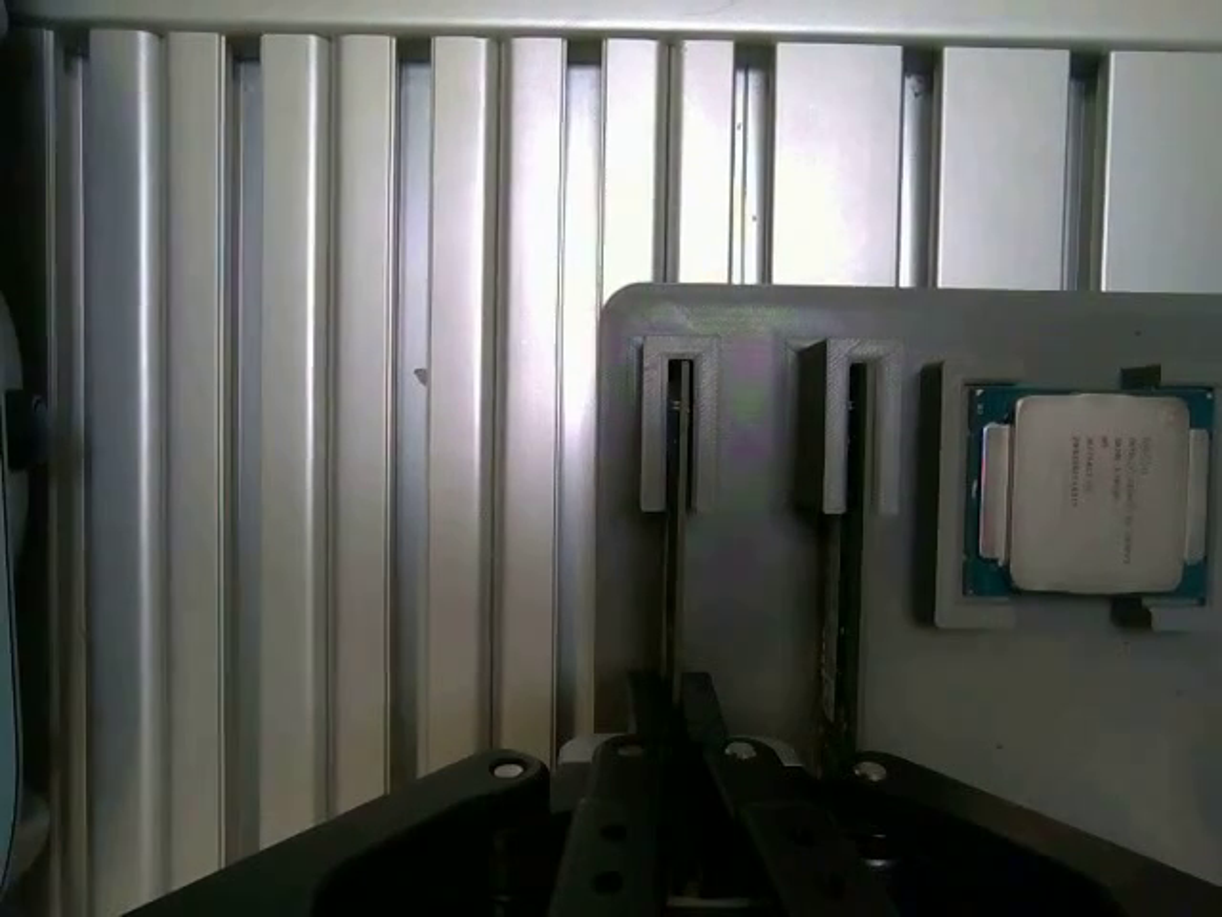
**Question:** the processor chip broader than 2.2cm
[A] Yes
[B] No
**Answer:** A

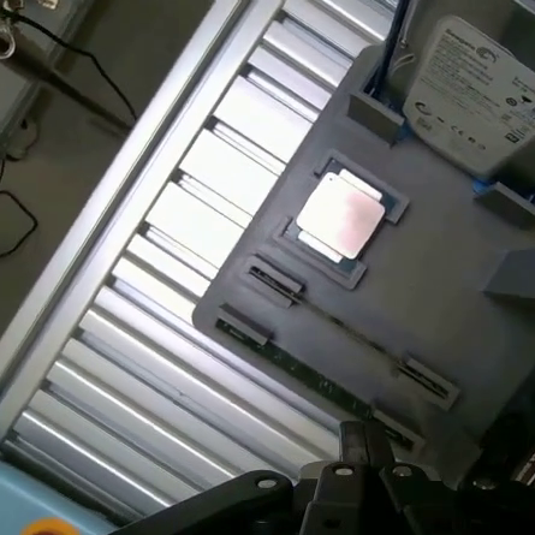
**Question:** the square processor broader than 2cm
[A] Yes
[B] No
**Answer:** A

